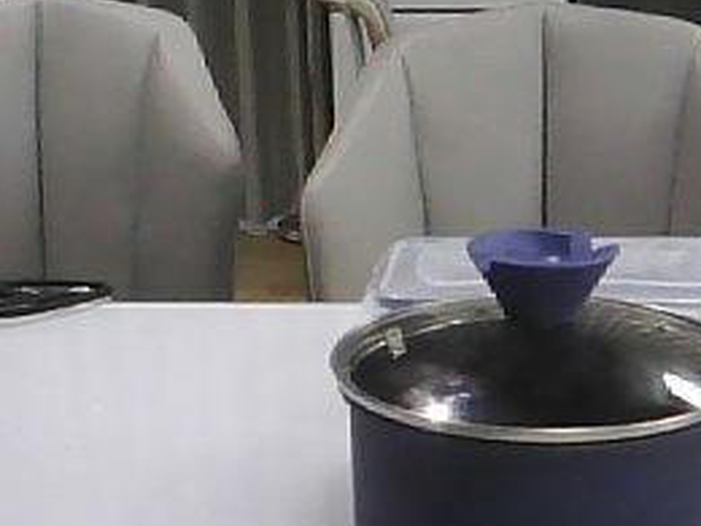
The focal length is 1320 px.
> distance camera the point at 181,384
78.7cm.
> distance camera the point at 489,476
47.5cm.
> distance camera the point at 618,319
56.2cm.
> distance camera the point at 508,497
47.5cm.
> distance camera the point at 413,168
135.8cm.
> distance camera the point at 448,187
136.9cm.
